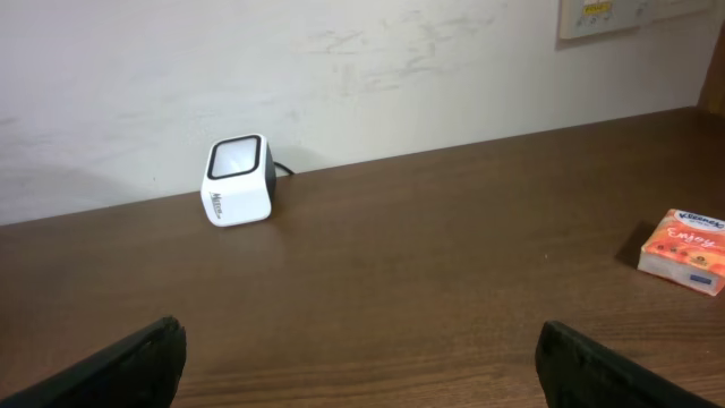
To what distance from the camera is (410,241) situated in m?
0.411

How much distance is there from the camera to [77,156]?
23.92 inches

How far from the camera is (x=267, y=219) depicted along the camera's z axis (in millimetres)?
510

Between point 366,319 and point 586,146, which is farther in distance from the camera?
point 586,146

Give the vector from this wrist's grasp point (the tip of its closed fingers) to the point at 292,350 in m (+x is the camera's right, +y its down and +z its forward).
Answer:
(-0.055, 0.089, 0.212)

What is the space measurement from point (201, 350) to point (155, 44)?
0.443 metres

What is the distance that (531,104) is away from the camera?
59.1 cm

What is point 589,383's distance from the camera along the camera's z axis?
2.89 inches

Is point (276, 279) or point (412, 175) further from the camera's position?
point (412, 175)

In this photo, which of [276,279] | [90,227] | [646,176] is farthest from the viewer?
[90,227]

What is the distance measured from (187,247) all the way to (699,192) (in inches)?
23.99

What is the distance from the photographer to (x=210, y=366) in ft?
1.004

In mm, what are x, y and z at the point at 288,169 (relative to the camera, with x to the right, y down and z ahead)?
(-122, -57, 633)

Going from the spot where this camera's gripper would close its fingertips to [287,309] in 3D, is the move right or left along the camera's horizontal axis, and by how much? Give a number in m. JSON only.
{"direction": "left", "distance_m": 0.068}

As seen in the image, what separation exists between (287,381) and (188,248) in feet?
0.875

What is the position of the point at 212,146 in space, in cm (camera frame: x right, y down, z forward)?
(-22.0, -8.4, 55.0)

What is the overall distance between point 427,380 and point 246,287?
8.40 inches

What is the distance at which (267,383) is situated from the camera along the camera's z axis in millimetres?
283

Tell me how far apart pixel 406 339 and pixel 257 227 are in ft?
0.906

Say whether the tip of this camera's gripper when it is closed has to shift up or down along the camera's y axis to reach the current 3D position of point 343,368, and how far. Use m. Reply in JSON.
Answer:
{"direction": "down", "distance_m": 0.094}

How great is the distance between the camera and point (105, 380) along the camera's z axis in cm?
6.6

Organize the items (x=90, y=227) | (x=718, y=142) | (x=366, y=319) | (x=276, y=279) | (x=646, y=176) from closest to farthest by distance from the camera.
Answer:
1. (x=366, y=319)
2. (x=276, y=279)
3. (x=646, y=176)
4. (x=718, y=142)
5. (x=90, y=227)

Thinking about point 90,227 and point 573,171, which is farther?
point 90,227

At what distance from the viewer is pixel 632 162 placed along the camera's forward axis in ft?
1.571

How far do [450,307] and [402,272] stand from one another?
0.064 meters

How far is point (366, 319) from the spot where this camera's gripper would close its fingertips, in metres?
0.238

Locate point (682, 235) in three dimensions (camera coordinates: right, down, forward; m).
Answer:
(0.274, 0.028, 0.308)
